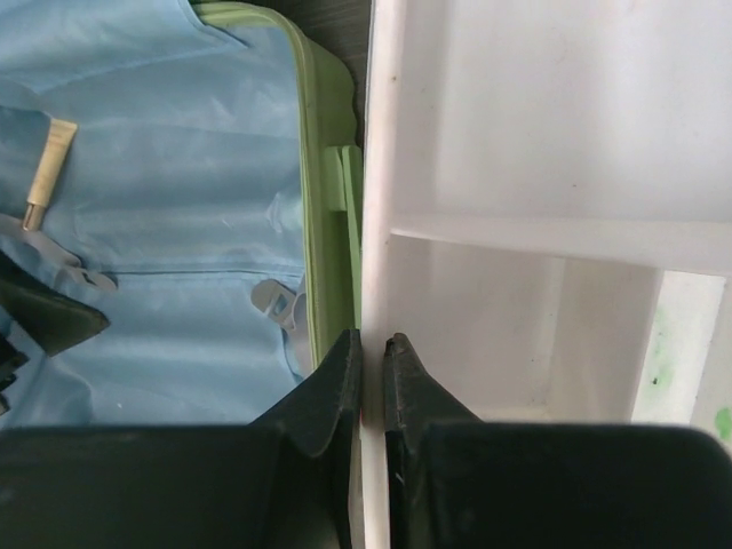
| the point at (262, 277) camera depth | 19 inches |
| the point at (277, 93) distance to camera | 18 inches |
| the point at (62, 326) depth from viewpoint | 14 inches |
